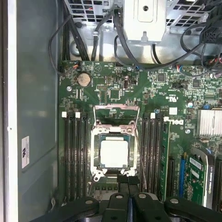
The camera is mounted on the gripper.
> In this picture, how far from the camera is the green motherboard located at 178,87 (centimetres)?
29.0 cm.
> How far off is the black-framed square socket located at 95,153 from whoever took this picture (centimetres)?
30.2 cm.
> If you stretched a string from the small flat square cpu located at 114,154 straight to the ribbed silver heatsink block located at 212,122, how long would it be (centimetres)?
16.6 cm.
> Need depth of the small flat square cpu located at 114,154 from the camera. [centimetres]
29.4 cm.
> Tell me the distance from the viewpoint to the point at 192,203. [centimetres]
10.1 cm.
